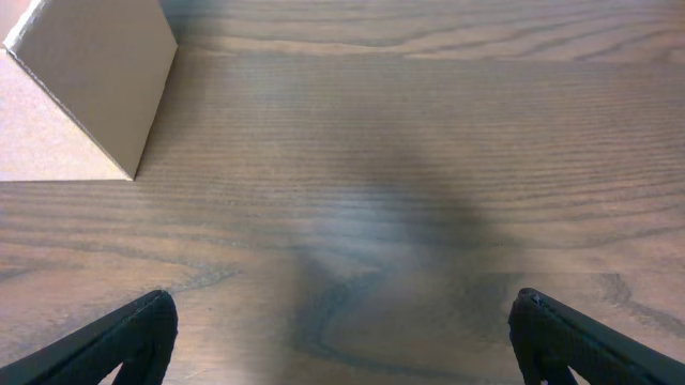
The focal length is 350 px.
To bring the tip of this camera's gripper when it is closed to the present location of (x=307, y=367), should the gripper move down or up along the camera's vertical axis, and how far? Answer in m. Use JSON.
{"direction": "down", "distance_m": 0.051}

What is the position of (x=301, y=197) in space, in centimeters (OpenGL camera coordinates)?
(-2.4, -0.4, -21.5)

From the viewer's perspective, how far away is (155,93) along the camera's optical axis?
0.248 meters

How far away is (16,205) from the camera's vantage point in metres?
0.209

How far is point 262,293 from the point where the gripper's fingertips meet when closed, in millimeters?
102

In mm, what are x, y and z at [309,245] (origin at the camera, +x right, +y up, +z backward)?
(-17, -31, -200)

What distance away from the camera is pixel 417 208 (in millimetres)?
213

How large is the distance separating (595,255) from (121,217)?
280mm

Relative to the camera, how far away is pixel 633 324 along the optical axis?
18.1 cm

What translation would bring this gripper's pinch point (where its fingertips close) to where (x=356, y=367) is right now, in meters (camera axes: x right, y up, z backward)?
(0.009, -0.052, -0.074)

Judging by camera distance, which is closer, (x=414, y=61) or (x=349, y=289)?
(x=349, y=289)

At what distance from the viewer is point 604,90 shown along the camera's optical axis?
10.53 inches

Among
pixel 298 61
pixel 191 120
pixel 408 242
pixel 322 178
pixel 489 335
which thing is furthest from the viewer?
pixel 298 61

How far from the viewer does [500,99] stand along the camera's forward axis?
260 mm

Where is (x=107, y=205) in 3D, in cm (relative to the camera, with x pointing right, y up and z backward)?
(-14.1, -0.9, -21.0)

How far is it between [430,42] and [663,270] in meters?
0.224

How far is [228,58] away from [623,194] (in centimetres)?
29.9

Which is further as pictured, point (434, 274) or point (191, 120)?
point (191, 120)

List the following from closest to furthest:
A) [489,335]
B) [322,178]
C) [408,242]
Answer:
[489,335] < [408,242] < [322,178]

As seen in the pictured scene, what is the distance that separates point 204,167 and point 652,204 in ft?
0.939

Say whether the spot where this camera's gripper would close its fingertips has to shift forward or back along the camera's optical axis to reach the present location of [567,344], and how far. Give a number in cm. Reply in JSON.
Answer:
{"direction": "back", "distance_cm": 2.4}

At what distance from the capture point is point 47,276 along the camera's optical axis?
18.8cm

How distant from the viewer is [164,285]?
187 mm

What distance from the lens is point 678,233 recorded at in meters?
0.207

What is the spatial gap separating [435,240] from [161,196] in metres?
0.169

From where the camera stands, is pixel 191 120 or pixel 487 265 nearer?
pixel 487 265

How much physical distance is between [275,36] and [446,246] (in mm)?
220
